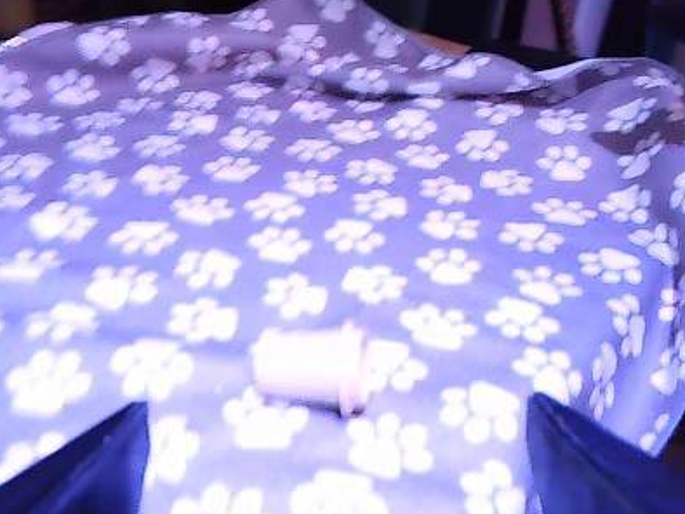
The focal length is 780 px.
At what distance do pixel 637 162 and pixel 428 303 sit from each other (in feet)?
0.65

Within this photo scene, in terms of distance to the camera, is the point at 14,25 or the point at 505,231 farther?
the point at 14,25

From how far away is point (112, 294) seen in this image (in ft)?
1.20

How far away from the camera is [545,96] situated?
550 millimetres

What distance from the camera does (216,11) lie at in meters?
0.70

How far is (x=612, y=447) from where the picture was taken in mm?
108

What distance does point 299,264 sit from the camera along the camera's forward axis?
404 mm

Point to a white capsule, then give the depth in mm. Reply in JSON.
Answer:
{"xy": [310, 369], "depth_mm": 315}

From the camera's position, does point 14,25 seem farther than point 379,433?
Yes

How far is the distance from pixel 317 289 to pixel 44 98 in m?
0.27

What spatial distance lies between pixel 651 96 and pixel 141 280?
1.171ft

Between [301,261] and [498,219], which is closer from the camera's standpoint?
[301,261]

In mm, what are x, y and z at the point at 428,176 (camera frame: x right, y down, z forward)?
(54, -51, 497)

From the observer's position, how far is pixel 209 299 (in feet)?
1.22

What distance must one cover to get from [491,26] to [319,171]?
2.928 feet

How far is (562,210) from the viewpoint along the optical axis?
0.47 metres

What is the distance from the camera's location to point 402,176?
0.49 meters

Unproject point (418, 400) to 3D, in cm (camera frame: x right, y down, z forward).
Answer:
(3.1, 5.9, 32.7)
